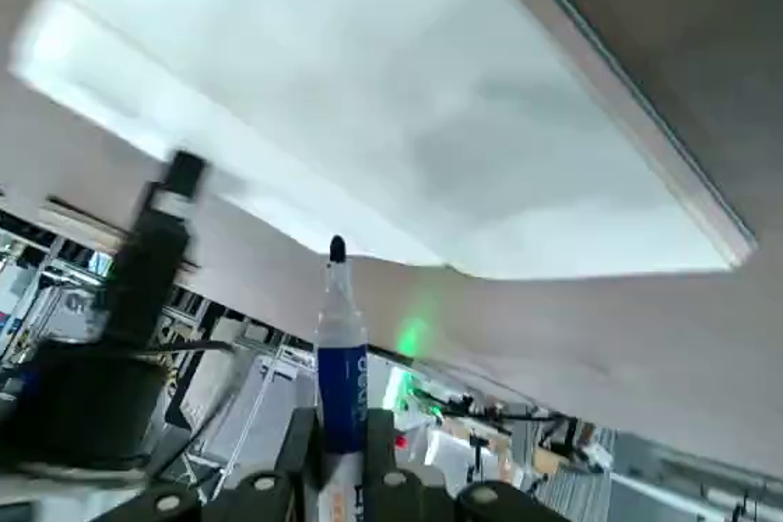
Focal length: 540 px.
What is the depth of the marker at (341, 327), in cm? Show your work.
Physical size ≈ 5.7 cm
Endpoints: (341, 238), (341, 452)
Size in pixels = 452 − 238 = 214 px
Distance from the camera = focal length × physical size / size in pixels = 540 × 5.7 / 214 = 14.4 cm
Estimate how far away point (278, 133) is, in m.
0.214
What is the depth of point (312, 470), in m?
0.131
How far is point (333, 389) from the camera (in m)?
0.141
